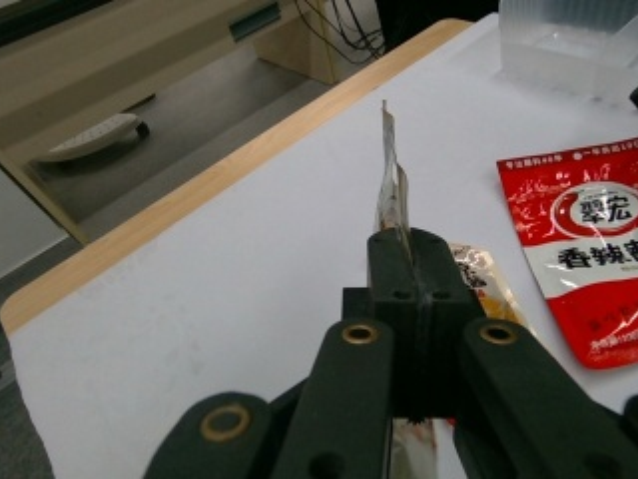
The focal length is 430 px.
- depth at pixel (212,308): 41.0 cm
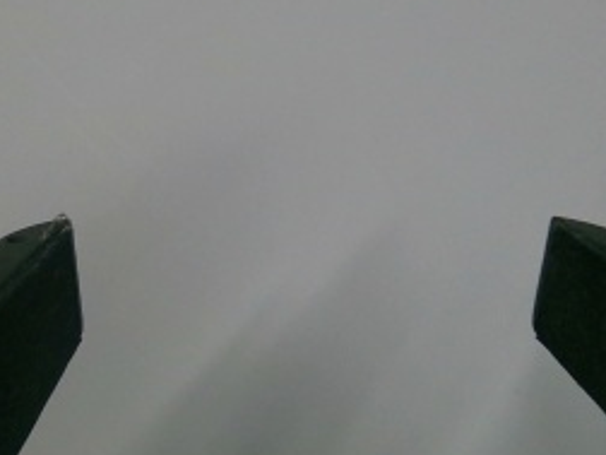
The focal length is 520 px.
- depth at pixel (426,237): 16.7 cm
